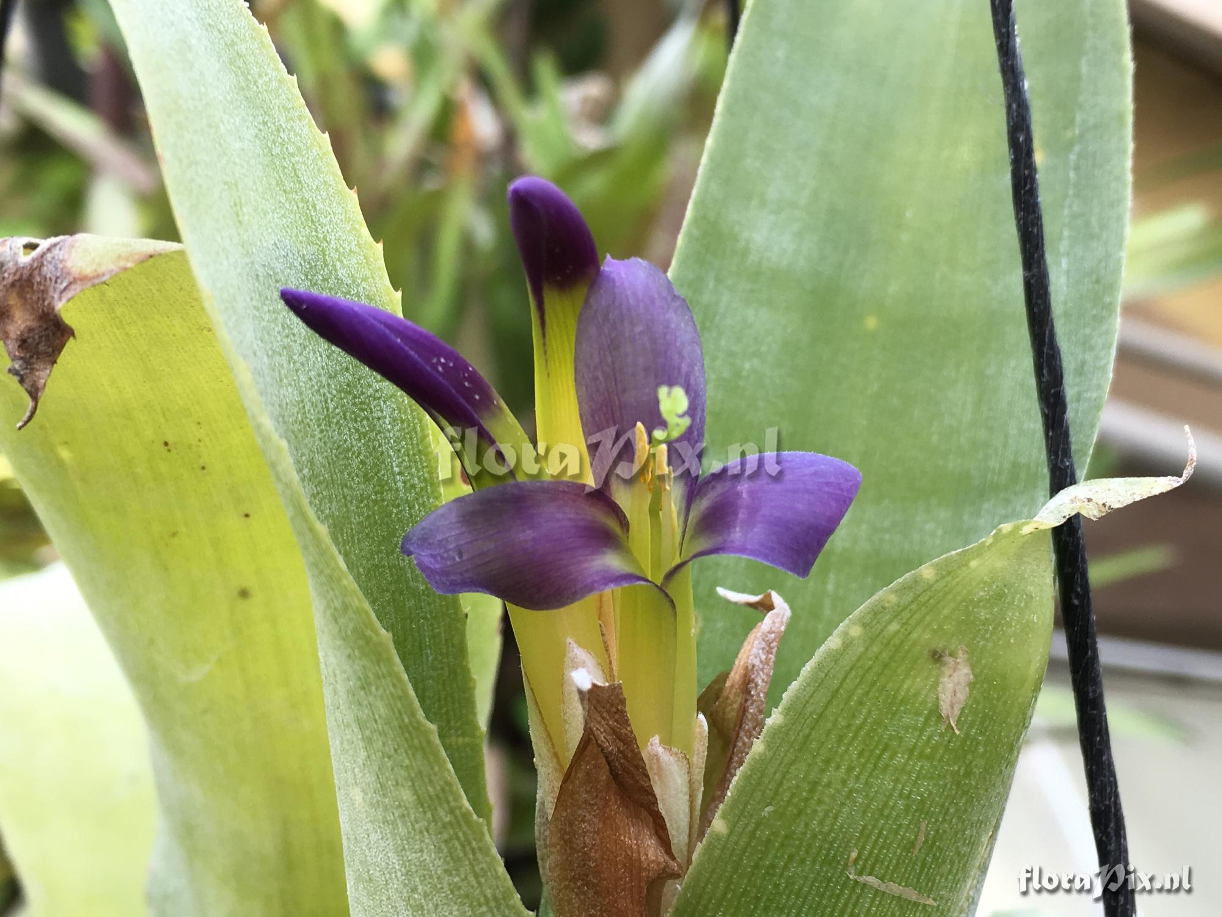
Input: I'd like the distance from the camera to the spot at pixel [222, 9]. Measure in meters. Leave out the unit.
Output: 0.110
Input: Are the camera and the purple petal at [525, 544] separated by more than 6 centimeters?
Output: Yes
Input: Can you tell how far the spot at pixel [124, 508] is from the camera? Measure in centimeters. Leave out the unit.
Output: 12.3
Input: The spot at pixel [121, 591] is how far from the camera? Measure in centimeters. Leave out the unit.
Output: 12.6
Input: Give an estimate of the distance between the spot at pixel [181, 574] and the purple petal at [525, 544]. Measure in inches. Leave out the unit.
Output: 1.9
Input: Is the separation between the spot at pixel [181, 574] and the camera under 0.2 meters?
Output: Yes
